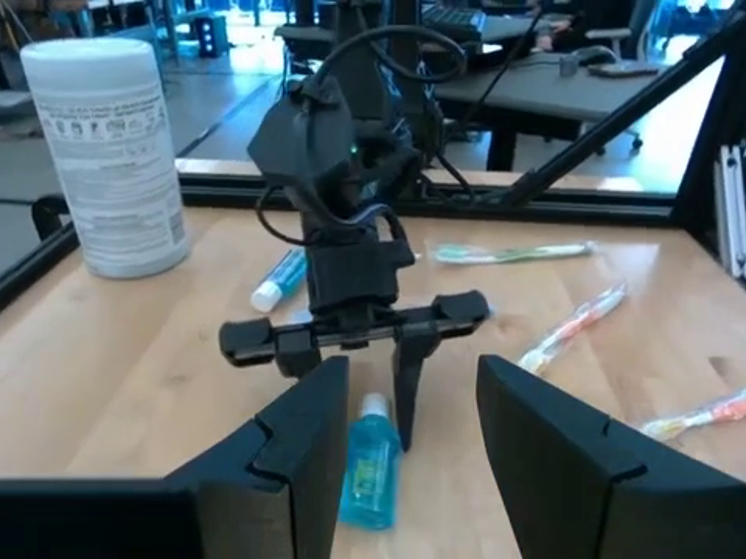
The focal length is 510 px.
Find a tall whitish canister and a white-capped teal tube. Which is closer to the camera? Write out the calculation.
Tall whitish canister: pixel (92, 76), depth ≈ 40.9 cm
White-capped teal tube: pixel (283, 280), depth ≈ 47.6 cm
Depths: 40.9 < 47.6
Closer to the camera: tall whitish canister
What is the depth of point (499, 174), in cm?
74.8
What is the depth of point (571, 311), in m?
0.470
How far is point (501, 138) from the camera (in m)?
1.013
